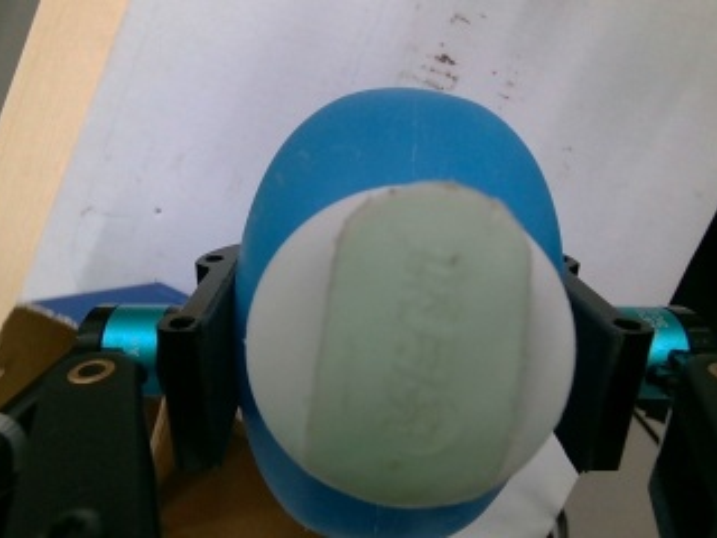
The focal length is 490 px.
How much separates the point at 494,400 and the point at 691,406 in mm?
28

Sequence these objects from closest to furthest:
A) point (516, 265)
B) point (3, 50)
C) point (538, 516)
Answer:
point (516, 265)
point (538, 516)
point (3, 50)

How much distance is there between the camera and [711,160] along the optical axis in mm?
381

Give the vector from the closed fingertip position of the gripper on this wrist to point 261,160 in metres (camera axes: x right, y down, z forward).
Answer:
(-0.086, -0.097, 0.285)

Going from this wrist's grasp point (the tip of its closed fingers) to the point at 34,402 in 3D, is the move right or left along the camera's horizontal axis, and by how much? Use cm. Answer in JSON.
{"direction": "left", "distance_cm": 5.3}

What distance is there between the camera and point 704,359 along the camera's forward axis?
0.074m

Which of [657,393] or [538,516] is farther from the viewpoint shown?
[538,516]

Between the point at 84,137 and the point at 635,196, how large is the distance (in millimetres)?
455

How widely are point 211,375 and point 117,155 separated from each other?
39.1cm

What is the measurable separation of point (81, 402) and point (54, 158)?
0.433m

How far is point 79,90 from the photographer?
1.331 ft

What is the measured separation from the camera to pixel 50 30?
0.404 metres

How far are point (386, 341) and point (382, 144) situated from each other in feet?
0.114

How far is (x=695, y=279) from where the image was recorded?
51.0 cm

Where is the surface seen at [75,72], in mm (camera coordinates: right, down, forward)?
(-243, -168, 405)

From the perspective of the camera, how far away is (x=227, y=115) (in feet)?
1.305

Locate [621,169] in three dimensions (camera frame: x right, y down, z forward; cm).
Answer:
(20.4, -7.7, 38.4)

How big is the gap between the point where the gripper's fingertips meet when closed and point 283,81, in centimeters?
32.9

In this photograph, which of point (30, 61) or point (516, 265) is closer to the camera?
point (516, 265)

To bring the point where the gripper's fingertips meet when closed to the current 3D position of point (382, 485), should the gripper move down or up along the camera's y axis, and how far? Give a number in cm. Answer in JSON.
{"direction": "down", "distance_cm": 2.2}

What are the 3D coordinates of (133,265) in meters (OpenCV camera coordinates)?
(-0.195, -0.003, 0.412)

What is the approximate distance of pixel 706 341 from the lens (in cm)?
8.5

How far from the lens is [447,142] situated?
8.1cm

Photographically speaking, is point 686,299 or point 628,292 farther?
point 686,299

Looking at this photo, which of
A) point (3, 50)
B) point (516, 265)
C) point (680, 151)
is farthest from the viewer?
point (3, 50)

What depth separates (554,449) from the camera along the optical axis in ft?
1.321

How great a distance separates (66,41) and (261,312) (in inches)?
18.02
